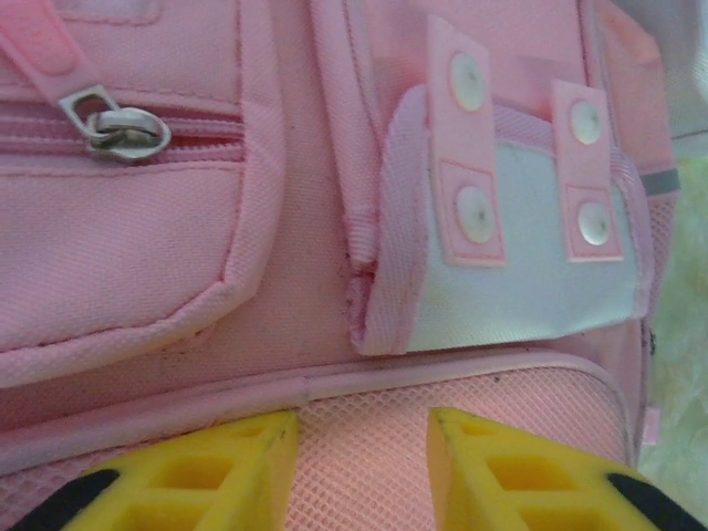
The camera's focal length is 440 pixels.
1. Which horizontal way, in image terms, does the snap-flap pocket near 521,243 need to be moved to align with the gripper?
left
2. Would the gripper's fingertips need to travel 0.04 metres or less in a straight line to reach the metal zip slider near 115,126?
No.
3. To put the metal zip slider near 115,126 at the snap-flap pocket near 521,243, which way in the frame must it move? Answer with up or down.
down
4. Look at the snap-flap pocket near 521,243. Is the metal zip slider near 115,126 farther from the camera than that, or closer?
closer
